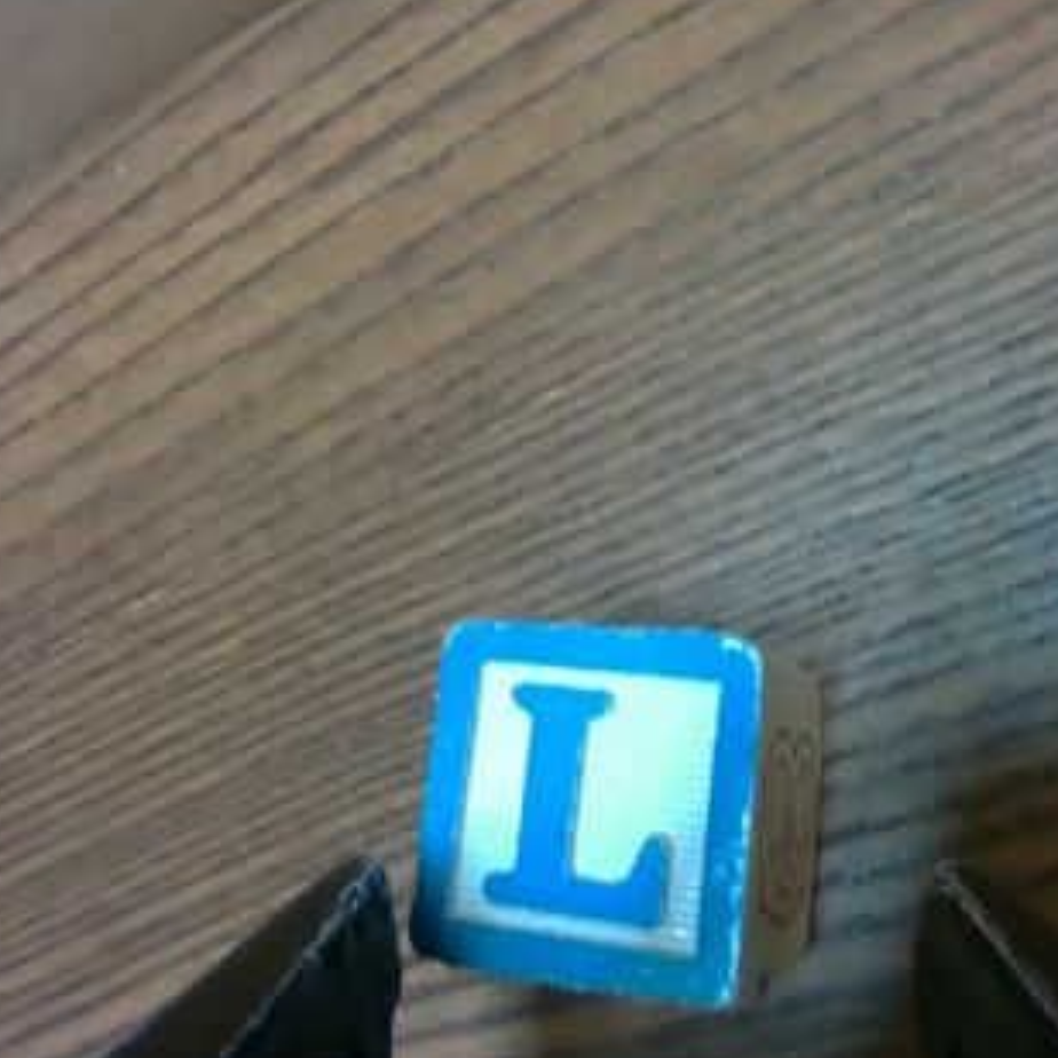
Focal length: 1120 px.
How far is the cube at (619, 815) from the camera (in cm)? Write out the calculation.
True span ≈ 2.9 cm
Opposite edges: (605, 990), (635, 630)
Apparent span = √((635 − 605)² + (990 − 630)²) = 361 px
Distance from the camera = focal length × true span / apparent span = 1120 × 2.9 / 361 = 9.0 cm
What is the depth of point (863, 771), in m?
0.117
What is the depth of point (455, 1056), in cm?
12.3
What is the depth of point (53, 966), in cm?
14.3
